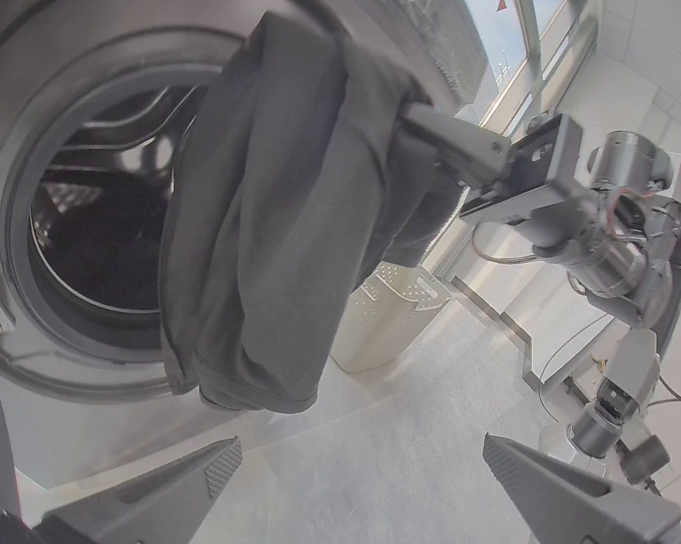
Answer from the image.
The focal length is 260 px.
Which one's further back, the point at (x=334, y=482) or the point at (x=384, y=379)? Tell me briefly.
The point at (x=384, y=379), I'd say.

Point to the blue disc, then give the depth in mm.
This image doesn't seem to have a blue disc in it.

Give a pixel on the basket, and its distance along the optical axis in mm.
(x=382, y=313), 719 mm

